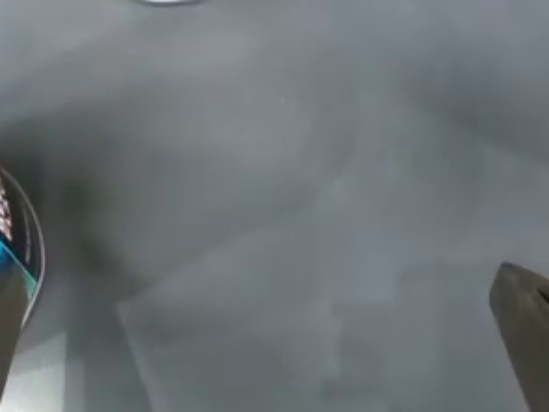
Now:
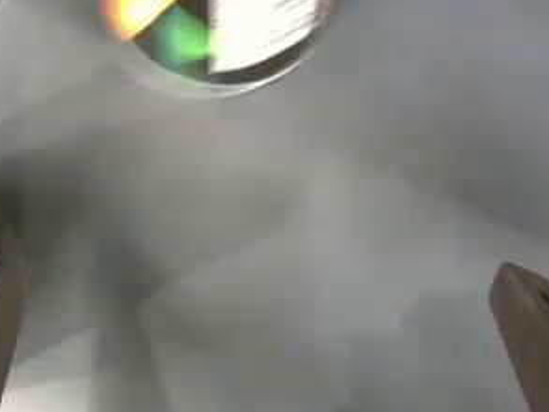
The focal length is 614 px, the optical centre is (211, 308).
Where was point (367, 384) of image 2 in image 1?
[354, 358]
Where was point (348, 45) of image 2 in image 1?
out of view
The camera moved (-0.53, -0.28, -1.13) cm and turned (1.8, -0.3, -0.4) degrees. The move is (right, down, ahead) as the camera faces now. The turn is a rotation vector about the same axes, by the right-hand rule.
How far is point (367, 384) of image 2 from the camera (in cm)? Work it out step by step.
Same point in image 1: (354, 358)
Lens distortion: small
With the camera's turn undone = (354, 358) rotated by (-1.8, 0.3, 0.4) degrees = (357, 379)
Disparity in x = 357 - 367 = -10 px
Pixels from centre = 357 - 211 = 146 px
Depth = (focal length * move right - pixels from centre * move ahead) / disparity = (614 * (-0.53) - 146 * (-1.13)) / (-10) = (-325.42 - (-164.98)) / (-10) = -160.44 / (-10) = 16.0 cm
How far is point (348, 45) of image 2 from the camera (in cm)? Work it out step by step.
Same point in image 1: out of view, so can't triangulate
Depth ~ 20.5 cm
